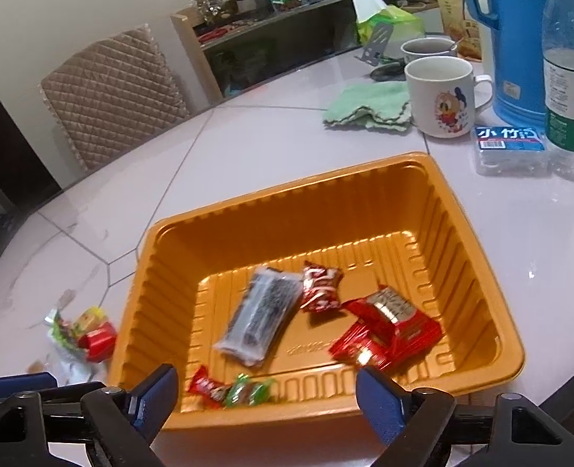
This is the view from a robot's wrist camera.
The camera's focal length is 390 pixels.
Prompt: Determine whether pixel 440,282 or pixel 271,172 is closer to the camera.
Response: pixel 440,282

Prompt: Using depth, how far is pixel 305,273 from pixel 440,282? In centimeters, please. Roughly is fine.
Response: 11 cm

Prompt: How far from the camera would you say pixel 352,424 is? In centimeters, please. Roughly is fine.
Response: 25 cm

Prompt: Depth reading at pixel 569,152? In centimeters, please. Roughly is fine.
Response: 32 cm

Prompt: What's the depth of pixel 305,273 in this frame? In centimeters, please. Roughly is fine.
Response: 33 cm

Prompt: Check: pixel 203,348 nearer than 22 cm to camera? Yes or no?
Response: no

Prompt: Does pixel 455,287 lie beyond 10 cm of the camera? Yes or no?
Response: yes

